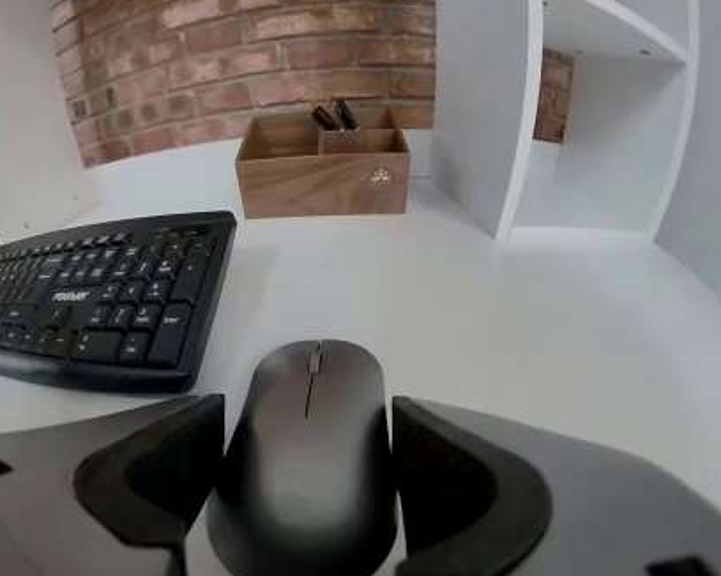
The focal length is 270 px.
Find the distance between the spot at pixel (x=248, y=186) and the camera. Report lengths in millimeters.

270mm

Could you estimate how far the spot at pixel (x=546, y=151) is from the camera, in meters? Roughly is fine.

0.44m

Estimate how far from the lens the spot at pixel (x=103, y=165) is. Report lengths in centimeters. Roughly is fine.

34cm

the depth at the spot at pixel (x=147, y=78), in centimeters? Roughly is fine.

32cm

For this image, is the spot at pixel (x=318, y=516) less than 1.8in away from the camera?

nope

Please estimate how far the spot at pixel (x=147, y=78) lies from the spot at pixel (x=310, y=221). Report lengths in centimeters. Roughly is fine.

48cm

